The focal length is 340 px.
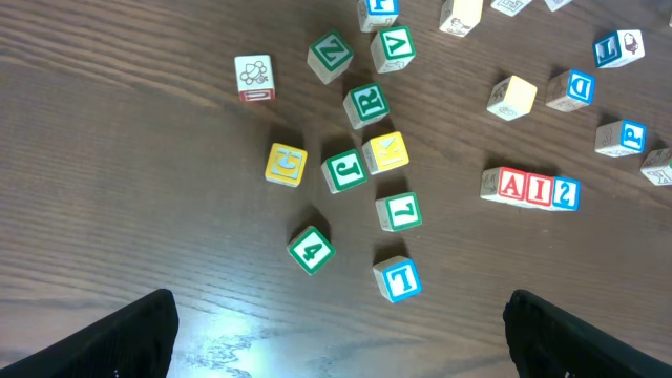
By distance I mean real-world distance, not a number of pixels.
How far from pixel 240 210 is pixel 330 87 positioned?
0.470 feet

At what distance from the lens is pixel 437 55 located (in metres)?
0.352

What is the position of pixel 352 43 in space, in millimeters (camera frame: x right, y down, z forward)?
(13, -144, 337)

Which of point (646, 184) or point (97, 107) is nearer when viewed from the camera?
point (97, 107)

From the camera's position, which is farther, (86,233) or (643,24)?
(643,24)

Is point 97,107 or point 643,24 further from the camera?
point 643,24

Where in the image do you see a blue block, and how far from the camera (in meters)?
[398, 277], 0.297 meters

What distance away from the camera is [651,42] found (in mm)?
405

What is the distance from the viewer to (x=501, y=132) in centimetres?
35.9

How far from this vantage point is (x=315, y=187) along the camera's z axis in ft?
1.049

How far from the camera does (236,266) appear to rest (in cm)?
30.2

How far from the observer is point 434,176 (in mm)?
342

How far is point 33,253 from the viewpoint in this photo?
27.4 centimetres

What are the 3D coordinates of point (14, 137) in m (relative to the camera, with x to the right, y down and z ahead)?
(-0.267, -0.043, 0.278)

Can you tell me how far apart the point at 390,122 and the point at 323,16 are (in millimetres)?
123

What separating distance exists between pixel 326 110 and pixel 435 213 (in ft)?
0.483

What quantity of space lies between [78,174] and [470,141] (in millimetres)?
364

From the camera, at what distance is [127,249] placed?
0.287m
